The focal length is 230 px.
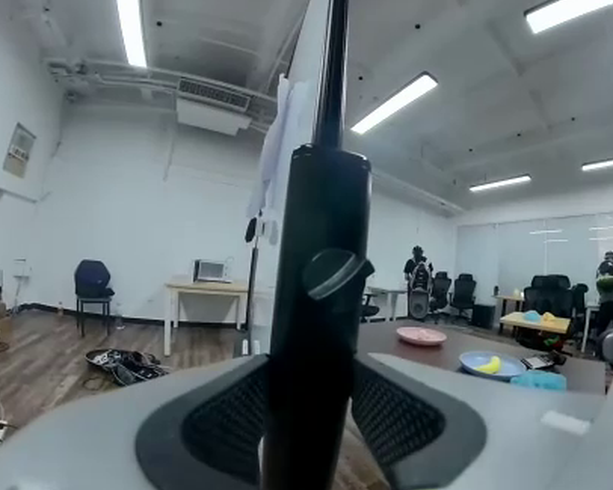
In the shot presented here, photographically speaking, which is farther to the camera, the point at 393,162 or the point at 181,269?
the point at 393,162

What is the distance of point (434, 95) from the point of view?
2.99 meters

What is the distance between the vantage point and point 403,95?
200.1 cm

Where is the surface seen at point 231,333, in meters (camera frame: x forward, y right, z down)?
(3.091, -1.085, 1.289)

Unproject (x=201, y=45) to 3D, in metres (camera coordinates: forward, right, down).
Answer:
(2.189, -1.339, -2.518)

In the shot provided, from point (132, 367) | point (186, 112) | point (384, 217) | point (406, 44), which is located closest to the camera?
point (132, 367)

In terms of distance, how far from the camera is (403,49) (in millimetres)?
2246

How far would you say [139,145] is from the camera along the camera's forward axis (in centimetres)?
280.9

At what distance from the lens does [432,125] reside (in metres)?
3.78

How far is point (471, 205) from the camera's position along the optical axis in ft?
17.98

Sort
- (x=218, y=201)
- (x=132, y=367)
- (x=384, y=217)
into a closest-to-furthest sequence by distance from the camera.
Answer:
(x=132, y=367) < (x=218, y=201) < (x=384, y=217)

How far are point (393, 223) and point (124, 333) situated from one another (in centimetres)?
517.9

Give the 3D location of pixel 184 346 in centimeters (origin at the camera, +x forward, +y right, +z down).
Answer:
(241.2, -145.5, 120.6)

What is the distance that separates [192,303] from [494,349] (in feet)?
11.33

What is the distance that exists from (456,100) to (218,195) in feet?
13.70

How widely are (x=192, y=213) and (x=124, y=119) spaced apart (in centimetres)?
185.2

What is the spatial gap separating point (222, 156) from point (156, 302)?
243.5 centimetres

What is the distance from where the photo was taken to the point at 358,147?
14.209ft

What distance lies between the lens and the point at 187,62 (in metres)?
2.43

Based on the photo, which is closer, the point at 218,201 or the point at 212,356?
the point at 212,356

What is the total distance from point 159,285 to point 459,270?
687.7cm

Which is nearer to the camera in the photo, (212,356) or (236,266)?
(212,356)

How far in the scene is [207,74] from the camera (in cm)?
272.6
